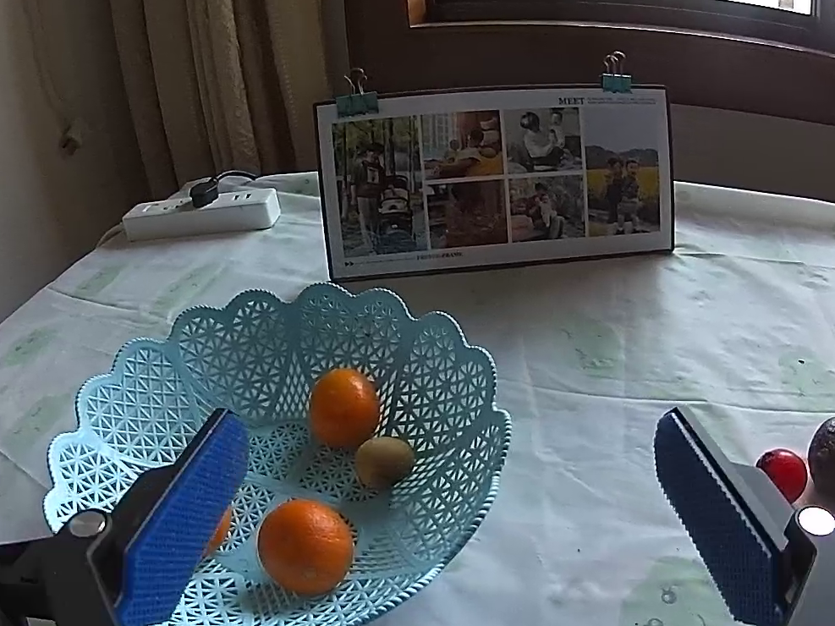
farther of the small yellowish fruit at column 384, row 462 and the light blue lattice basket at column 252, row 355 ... light blue lattice basket
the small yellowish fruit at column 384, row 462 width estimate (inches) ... 1.1
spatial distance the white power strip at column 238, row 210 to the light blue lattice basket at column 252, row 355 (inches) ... 10.3
